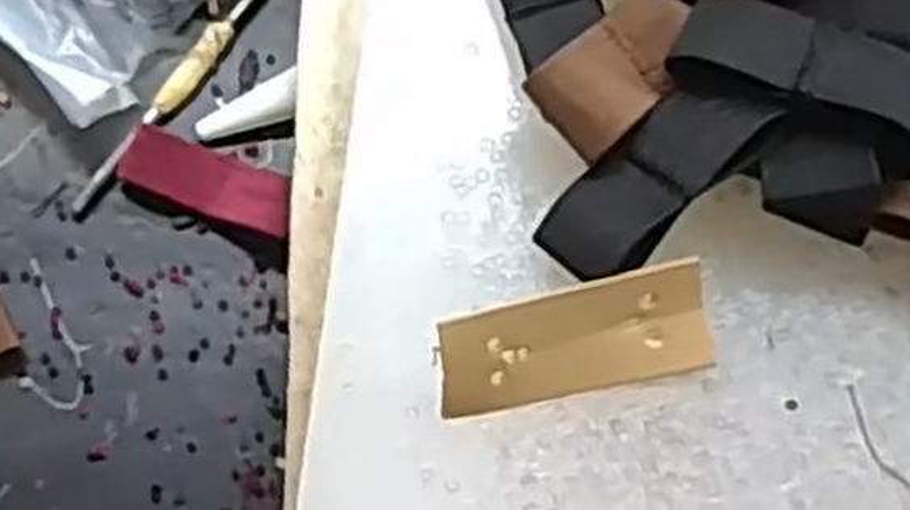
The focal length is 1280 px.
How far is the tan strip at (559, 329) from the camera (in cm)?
29.1
